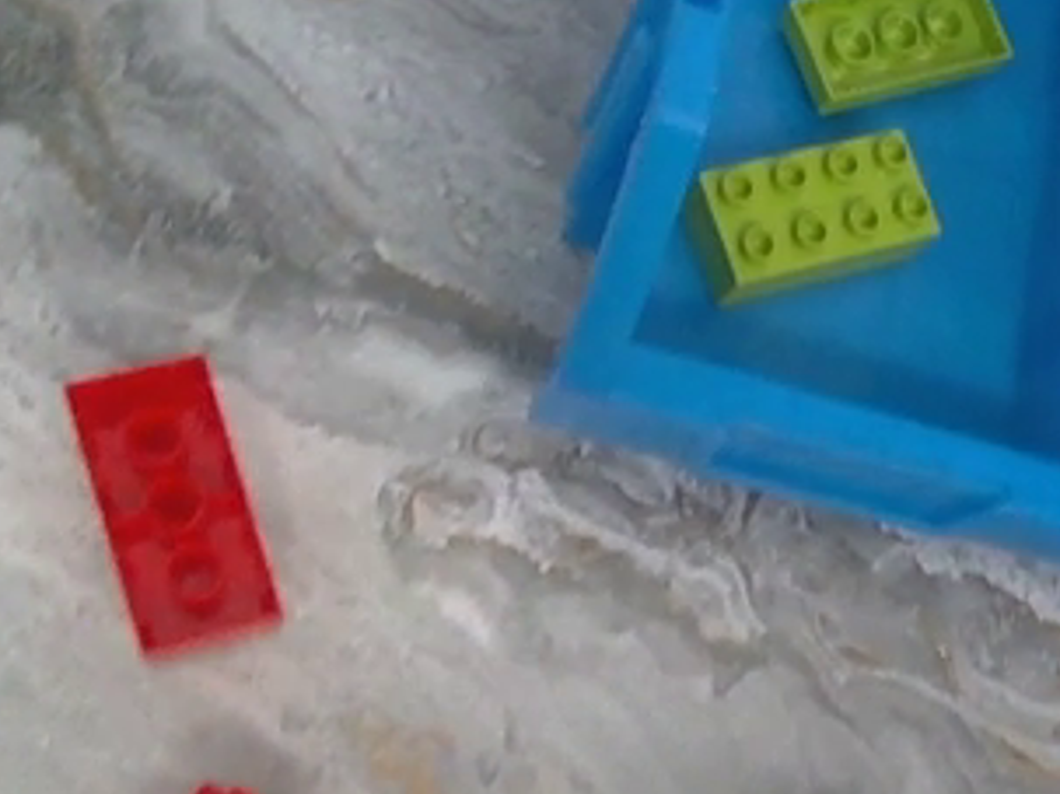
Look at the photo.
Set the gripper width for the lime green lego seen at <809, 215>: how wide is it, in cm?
Around 3 cm across.
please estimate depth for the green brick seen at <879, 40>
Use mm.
Looks like 393 mm.
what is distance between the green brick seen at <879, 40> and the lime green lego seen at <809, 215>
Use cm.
My estimate is 7 cm.
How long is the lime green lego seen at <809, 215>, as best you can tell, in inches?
3 in, roughly.
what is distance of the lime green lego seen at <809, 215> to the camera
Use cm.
Depth: 36 cm.
